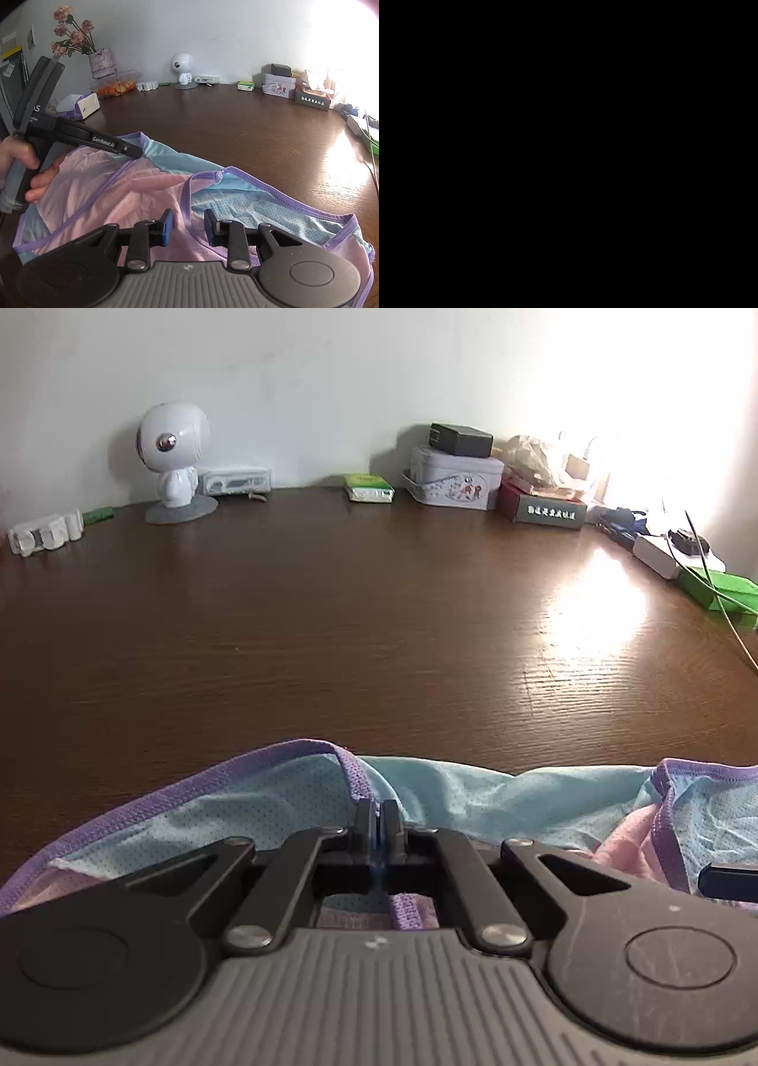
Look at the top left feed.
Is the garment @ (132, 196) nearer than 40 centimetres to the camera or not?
Yes.
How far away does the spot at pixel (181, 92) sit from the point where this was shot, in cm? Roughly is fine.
55 centimetres.
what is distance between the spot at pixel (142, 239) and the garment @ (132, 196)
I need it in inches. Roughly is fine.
6 inches.
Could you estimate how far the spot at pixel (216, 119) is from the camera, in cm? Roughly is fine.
36 centimetres.
